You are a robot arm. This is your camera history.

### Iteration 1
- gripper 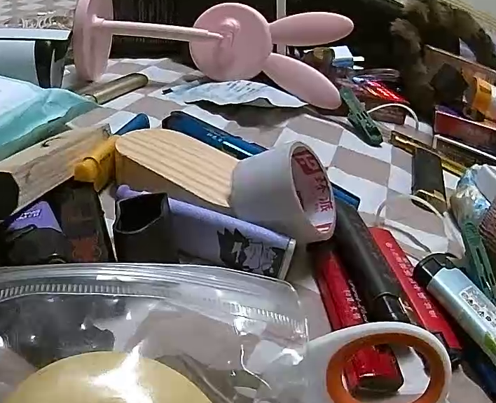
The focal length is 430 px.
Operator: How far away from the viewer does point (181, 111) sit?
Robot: 31.8 centimeters, roughly.
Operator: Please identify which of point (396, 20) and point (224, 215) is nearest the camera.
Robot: Point (224, 215) is the nearer one.
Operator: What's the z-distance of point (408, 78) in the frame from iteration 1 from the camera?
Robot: 40.0 centimeters from the camera.

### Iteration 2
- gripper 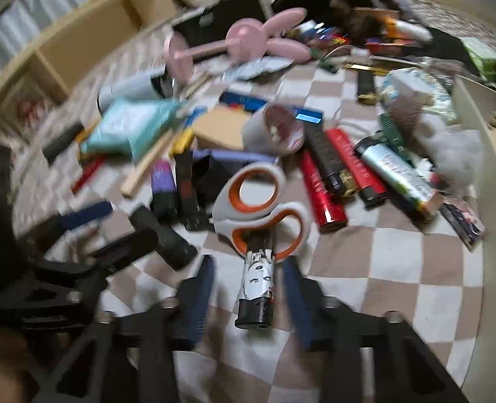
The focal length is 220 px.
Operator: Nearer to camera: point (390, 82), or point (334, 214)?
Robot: Closer: point (334, 214)

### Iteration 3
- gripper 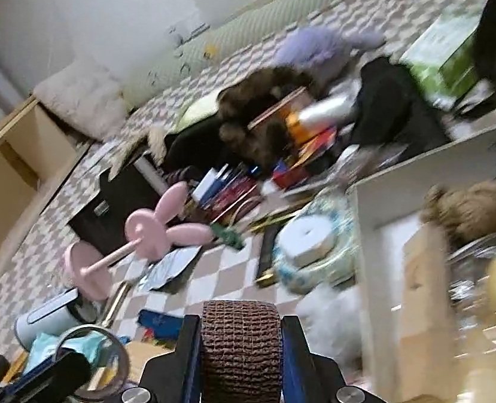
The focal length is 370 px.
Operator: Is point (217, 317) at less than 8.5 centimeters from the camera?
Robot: no
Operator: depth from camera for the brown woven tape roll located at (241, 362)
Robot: Looks like 10.4 centimeters.
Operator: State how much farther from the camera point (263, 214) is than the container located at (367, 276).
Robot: Close to 20.7 centimeters.
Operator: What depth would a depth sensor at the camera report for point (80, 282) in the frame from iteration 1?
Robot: Roughly 11.0 centimeters from the viewpoint.
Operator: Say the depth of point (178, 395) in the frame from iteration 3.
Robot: 7.6 centimeters.

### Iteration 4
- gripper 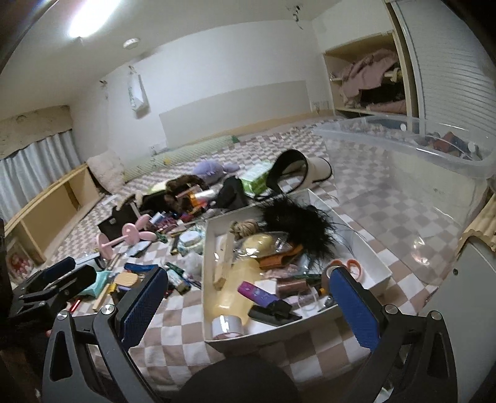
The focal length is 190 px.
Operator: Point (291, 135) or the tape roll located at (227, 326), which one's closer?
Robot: The tape roll located at (227, 326) is the nearer one.
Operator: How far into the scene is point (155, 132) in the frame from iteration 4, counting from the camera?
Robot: 125.0 centimeters or so.
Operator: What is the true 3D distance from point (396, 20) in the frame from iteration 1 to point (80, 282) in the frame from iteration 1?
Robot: Approximately 40.5 centimeters.
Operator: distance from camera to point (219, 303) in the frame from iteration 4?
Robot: Maybe 26.7 centimeters.
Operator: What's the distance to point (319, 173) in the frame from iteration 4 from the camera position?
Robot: I'd estimate 57.6 centimeters.
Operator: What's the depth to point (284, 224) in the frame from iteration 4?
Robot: Depth: 37.9 centimeters.
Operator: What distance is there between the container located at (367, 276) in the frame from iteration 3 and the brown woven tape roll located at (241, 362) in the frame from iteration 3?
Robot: I'd say 15.9 centimeters.
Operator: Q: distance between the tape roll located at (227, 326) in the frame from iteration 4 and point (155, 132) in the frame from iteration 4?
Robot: 146.2 centimeters
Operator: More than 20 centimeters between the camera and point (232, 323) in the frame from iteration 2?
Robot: no
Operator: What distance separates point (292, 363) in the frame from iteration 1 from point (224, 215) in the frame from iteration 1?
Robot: Approximately 7.6 centimeters.
